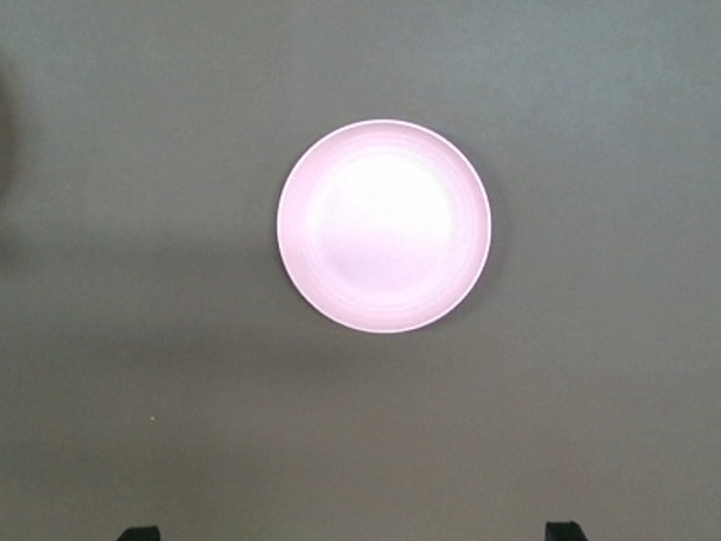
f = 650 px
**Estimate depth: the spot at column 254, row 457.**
67.5cm

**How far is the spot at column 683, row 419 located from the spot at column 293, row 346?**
39.7cm

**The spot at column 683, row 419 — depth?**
62.7cm

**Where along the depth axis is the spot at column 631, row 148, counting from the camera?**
58.4cm

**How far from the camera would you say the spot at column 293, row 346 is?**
64.8cm

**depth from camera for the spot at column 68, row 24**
61.0cm

